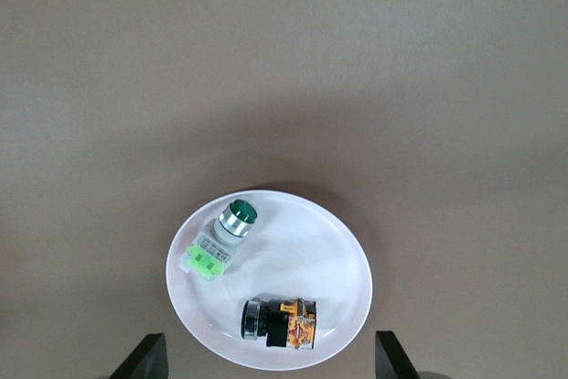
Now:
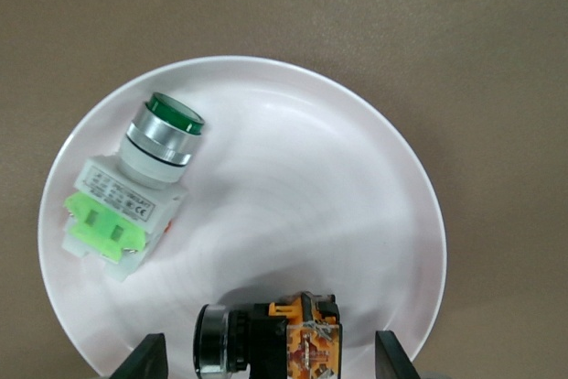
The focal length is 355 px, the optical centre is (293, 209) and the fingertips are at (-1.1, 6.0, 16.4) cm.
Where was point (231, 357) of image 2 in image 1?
[260, 329]
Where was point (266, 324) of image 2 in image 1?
[278, 315]
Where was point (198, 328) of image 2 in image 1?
[244, 313]
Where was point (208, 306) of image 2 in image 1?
[249, 301]
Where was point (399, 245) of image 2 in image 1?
[351, 279]
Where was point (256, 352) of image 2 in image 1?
[272, 328]
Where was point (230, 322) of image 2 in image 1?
[260, 311]
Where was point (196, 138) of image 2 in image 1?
[251, 224]
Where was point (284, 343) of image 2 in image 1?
[286, 325]
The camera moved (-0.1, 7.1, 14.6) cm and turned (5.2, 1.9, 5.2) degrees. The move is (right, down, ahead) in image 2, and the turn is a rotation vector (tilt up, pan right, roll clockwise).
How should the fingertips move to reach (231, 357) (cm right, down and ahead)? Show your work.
Match in image 1: (260, 329)
Lens distortion: small
Corrected for the turn = (260, 329) rotated by (-5.2, -1.9, -5.2) degrees = (260, 370)
Parallax in x = 260 − 231 = 29 px
Pixels from centre = 260 − 293 = -33 px
Depth = (focal length × move right − pixels from centre × move ahead) ÷ parallax = (355 × (-0.1) − (-33) × 14.6) ÷ 29 = (-35.5 − (-481.8)) ÷ 29 = 446.3 ÷ 29 = 15.4 cm
Right of the camera = (x − centre x) × depth ÷ focal length = (231 − 293) × 15.4 ÷ 355 = -2.7 cm
Down from the camera = (y − centre y) × depth ÷ focal length = (357 − 209) × 15.4 ÷ 355 = 6.4 cm
Offset = (right, down, depth) − fingertips = (-2.7, 6.4, 15.4) − (-1.1, 6.0, 16.4) = (-1.6, 0.4, -1.0) cm
Would the fingertips close on that exact spot? yes
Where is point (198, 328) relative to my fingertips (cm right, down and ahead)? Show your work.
Match in image 1: (244, 313)
Lens distortion: small
Corrected for the turn = (244, 313) rotated by (-5.2, -1.9, -5.2) degrees = (242, 354)
Parallax in x = 242 − 198 = 44 px
Pixels from centre = 242 − 293 = -51 px
Depth = (focal length × move right − pixels from centre × move ahead) ÷ parallax = (355 × (-0.1) − (-51) × 14.6) ÷ 44 = (-35.5 − (-744.6)) ÷ 44 = 709.1 ÷ 44 = 16.1 cm
Right of the camera = (x − centre x) × depth ÷ focal length = (198 − 293) × 16.1 ÷ 355 = -4.3 cm
Down from the camera = (y − centre y) × depth ÷ focal length = (328 − 209) × 16.1 ÷ 355 = 5.4 cm
Offset = (right, down, depth) − fingertips = (-4.3, 5.4, 16.1) − (-1.1, 6.0, 16.4) = (-3.2, -0.6, -0.3) cm
Would the fingertips close on that exact spot? maybe
